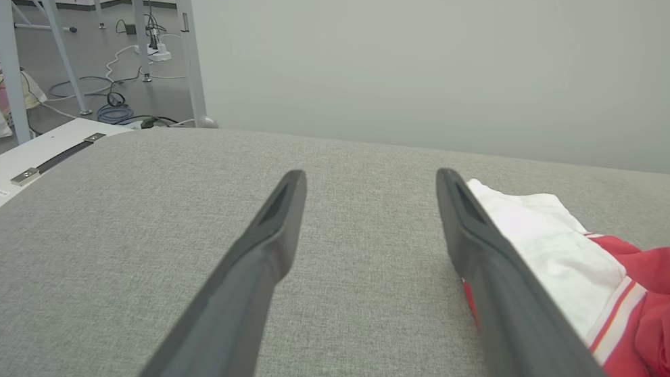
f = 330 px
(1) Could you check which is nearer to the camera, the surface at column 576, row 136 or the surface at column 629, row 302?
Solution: the surface at column 629, row 302
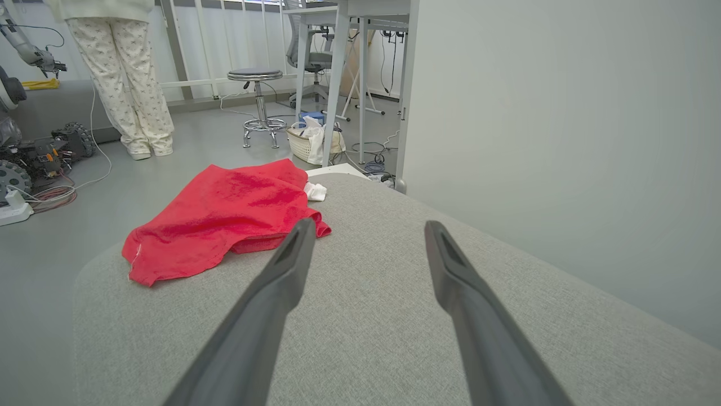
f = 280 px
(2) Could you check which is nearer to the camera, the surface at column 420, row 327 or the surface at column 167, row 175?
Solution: the surface at column 420, row 327
